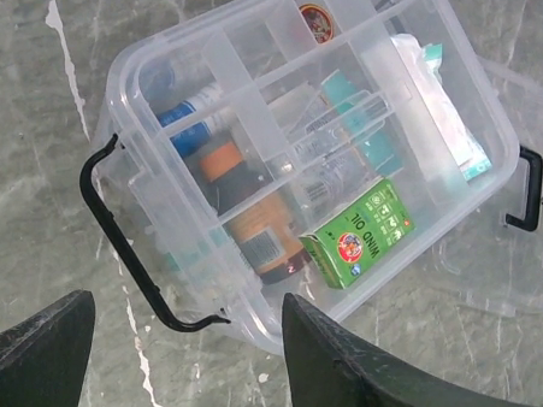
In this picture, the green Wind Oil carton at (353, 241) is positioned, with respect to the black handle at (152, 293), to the right.
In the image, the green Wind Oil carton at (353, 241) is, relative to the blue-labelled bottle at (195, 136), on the right.
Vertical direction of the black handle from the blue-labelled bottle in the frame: down
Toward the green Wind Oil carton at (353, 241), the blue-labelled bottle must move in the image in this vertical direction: down.
